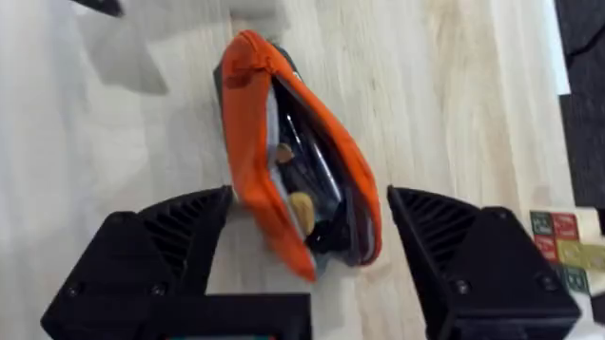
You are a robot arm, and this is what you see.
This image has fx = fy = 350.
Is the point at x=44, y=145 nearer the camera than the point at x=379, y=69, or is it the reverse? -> the point at x=44, y=145
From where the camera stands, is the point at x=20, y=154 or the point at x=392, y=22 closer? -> the point at x=20, y=154
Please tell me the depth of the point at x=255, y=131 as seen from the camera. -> approx. 27.3 centimeters
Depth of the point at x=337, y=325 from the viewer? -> approx. 36.7 centimeters
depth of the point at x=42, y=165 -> approx. 30.8 centimeters
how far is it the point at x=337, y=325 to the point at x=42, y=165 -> approx. 31.9 centimeters
